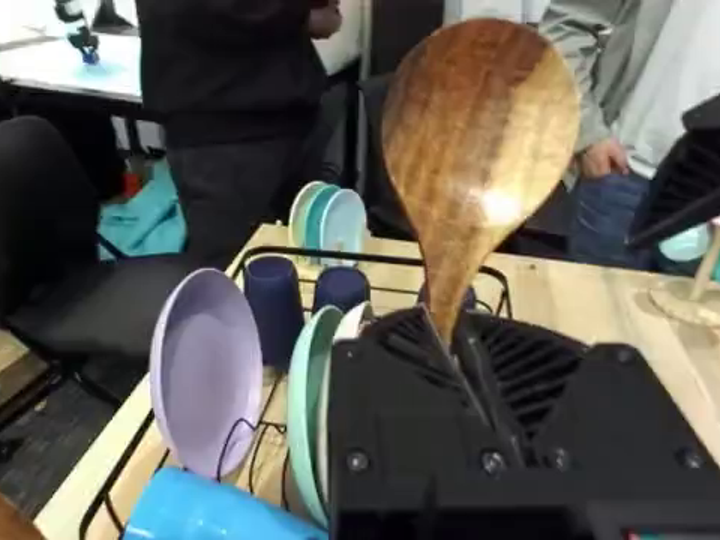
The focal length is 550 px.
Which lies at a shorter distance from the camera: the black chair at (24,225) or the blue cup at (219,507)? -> The blue cup.
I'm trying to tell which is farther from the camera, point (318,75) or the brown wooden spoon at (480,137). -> Point (318,75).
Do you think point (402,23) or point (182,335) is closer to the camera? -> Point (182,335).
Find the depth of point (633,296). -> About 76.8 centimetres.
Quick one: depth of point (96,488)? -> About 47.1 centimetres.
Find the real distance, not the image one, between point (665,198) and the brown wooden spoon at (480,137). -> About 12.8 centimetres.
